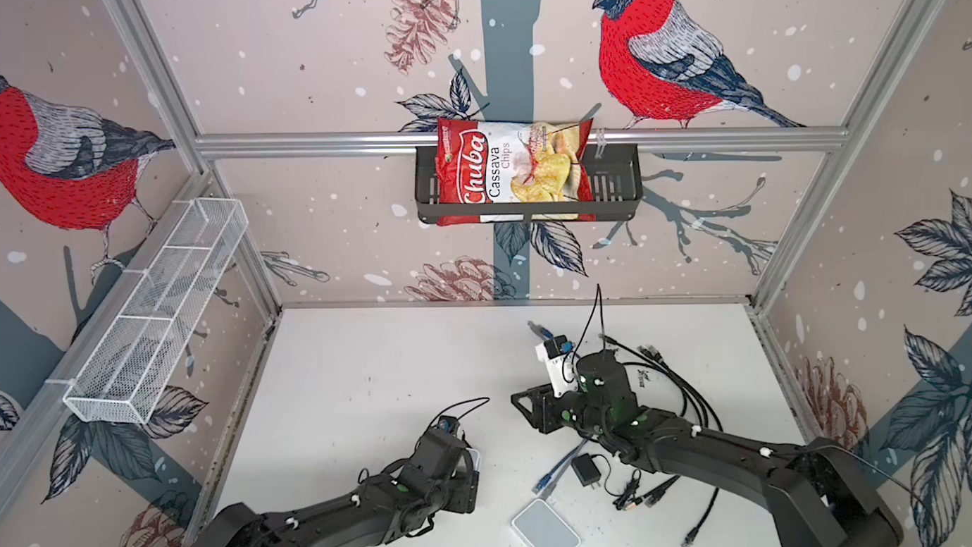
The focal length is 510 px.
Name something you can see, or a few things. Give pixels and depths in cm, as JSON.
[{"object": "black cable gold green plug", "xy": [644, 351], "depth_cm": 114.2}, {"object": "red cassava chips bag", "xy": [477, 160], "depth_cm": 90.7}]
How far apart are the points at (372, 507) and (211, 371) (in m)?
0.628
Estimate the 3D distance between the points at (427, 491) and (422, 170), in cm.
58.4
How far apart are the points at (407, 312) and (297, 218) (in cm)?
33.3
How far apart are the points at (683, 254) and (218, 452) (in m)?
1.111
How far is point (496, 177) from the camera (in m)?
0.909
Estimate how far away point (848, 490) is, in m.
0.485
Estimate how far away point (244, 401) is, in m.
1.130
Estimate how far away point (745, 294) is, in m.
1.298
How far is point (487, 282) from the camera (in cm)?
125.9
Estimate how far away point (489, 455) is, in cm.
95.4
